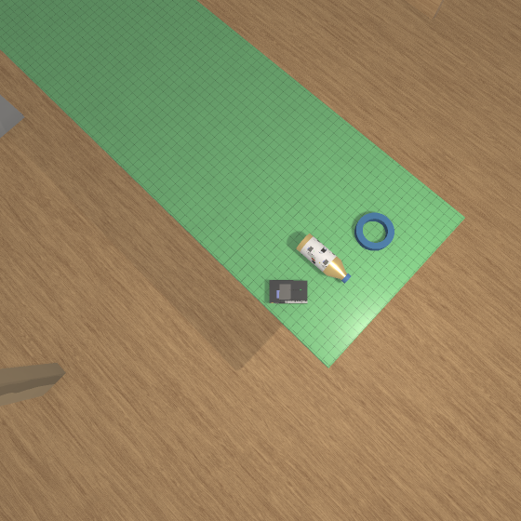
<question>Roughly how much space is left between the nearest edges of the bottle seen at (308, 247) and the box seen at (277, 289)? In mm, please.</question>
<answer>49 millimetres</answer>
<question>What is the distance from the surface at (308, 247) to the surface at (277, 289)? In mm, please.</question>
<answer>156 millimetres</answer>
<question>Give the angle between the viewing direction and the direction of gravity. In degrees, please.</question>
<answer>12°</answer>
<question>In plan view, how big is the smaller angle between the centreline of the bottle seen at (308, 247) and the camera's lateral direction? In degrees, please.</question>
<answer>43°</answer>
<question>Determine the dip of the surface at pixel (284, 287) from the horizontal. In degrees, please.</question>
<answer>0°</answer>
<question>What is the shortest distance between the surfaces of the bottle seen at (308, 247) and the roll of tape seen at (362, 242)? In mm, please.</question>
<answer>86 millimetres</answer>
